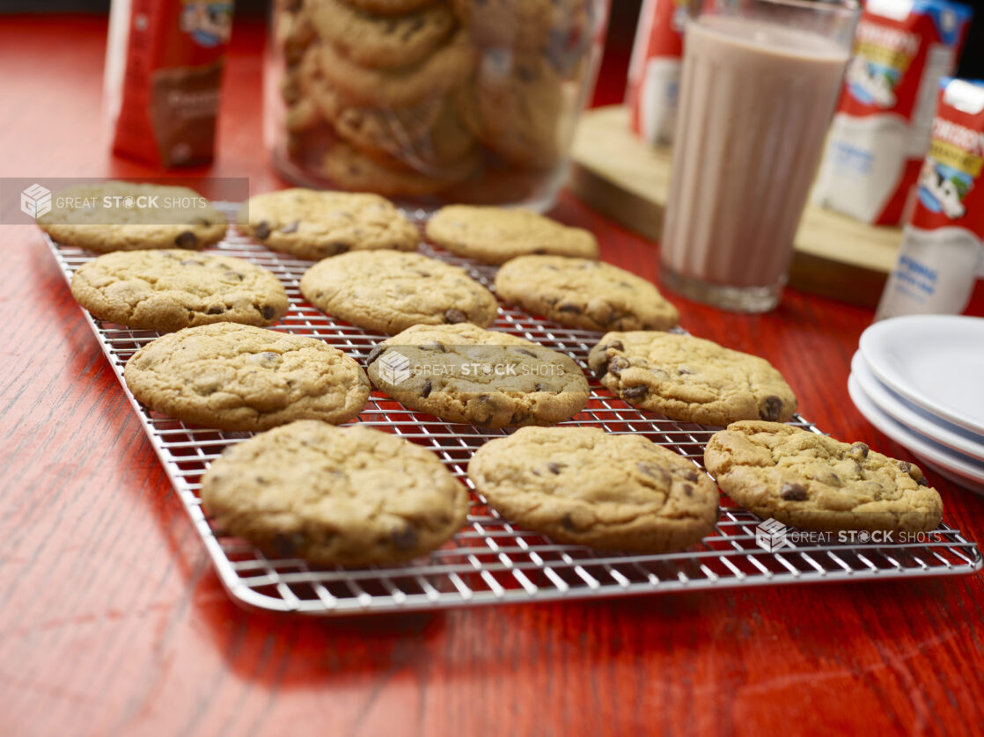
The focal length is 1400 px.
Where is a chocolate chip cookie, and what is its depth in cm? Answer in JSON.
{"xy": [334, 494], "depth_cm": 44.3}
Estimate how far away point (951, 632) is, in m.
0.47
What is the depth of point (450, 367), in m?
0.54
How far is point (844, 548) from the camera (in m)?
0.48
